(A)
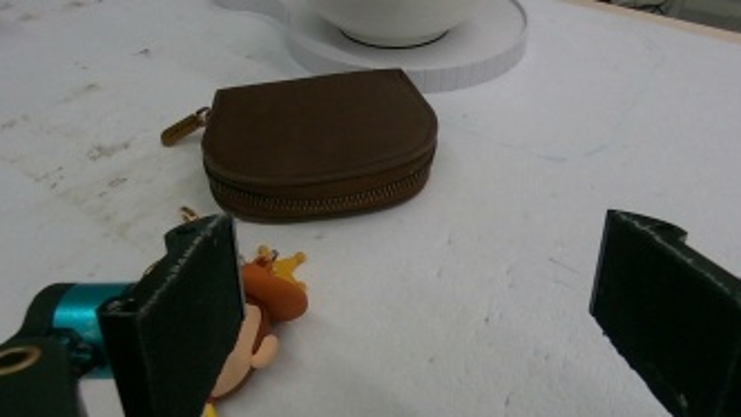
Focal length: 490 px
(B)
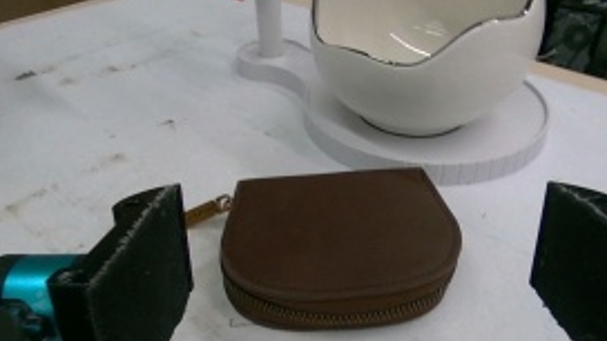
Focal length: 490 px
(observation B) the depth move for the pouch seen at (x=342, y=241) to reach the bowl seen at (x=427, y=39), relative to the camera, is farther
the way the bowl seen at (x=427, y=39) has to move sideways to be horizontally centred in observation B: left.
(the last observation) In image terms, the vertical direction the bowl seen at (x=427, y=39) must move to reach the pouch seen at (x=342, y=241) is down.
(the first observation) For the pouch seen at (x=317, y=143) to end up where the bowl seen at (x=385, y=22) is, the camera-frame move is 3cm to the right, 9cm up and 7cm forward.
